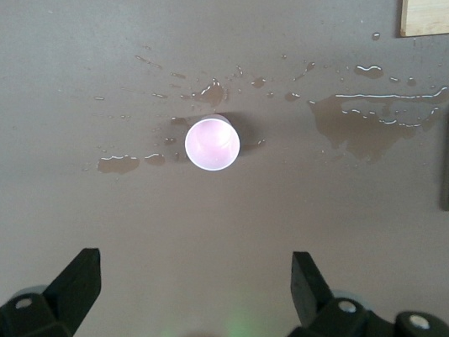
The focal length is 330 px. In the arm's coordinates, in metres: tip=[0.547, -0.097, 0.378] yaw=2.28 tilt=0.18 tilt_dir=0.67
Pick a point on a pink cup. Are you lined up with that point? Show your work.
Pink cup: pixel (213, 143)
Going straight down, the gripper lands at: (211, 130)
Gap right in the image: about 0.004 m
Gap up in the image: about -0.023 m
Image right, in the arm's axes = (cos(yaw), sin(yaw)) = (cos(2.28), sin(2.28)) = (-0.651, 0.759)
Image up, in the arm's axes = (-sin(yaw), cos(yaw)) = (-0.759, -0.651)
Move = gap right * image right + gap up * image up = 0.004 * (-0.651, 0.759) + (-0.023) * (-0.759, -0.651) = (0.015, 0.018) m
Target = tip + move = (0.547, -0.097) + (0.015, 0.018) = (0.562, -0.079) m
Length of the move = sqrt(0.015^2 + 0.018^2) = 0.023 m
Lined up (within 0.02 m)? 0.023 >= 0.02, so no
